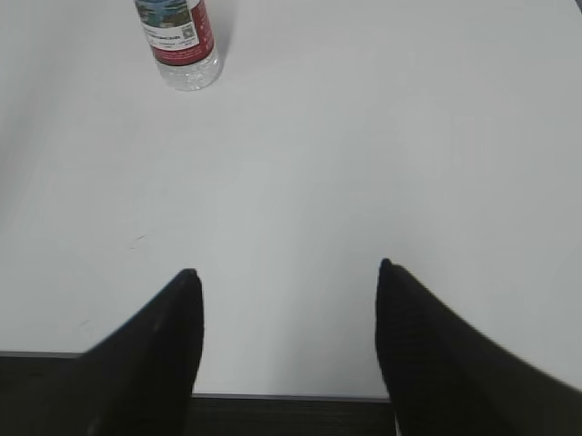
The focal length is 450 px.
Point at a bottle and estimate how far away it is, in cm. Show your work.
Pixel: (176, 24)
Endpoints: (152, 48), (212, 32)
Size in pixels = sqrt((212 - 152)^2 + (48 - 32)^2) = 62 px
True size: about 5.9 cm
Depth = focal length * true size / size in pixels = 450 * 5.9 / 62 = 42.8 cm
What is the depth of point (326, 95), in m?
0.450
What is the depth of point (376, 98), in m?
0.444
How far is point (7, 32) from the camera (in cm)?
53.5
